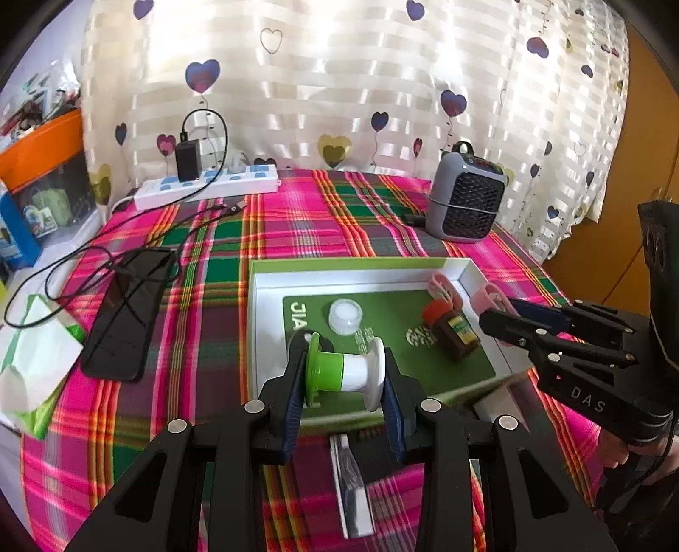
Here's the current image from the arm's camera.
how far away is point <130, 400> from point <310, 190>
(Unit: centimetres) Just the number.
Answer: 39.7
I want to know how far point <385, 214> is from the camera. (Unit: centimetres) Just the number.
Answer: 39.2
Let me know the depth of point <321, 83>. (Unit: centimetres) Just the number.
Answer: 36.4
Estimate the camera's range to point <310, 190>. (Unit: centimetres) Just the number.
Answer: 42.3
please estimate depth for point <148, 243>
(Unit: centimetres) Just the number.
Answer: 26.8
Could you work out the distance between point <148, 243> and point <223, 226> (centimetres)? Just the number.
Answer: 10.7
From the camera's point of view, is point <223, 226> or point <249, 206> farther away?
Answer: point <249, 206>
